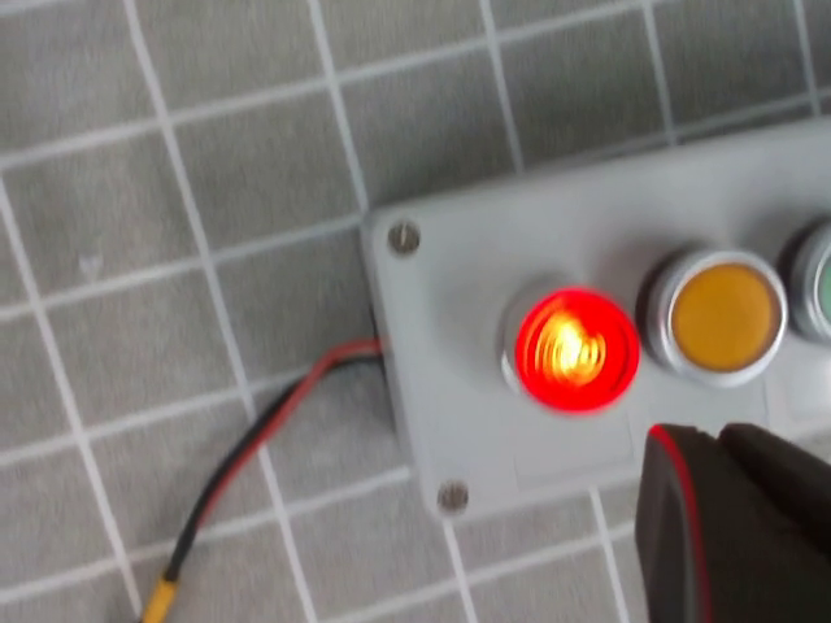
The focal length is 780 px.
what depth is the orange button at column 723, row 317 at
A: 4.5 in
B: 6.5 in
Answer: B: 6.5 in
will need to grip the button switch at column 575, row 349, how wide is it
A: 2.0 in
B: 1.0 in
C: 0.5 in
Answer: B: 1.0 in
Guess how far the button switch at column 575, row 349 is from the lens.
A: 10.0 in
B: 6.2 in
C: 2.4 in
D: 3.8 in
Answer: B: 6.2 in
Estimate how far from the lens the box at column 521, row 428 is.
A: 10.5 in
B: 6.9 in
Answer: B: 6.9 in
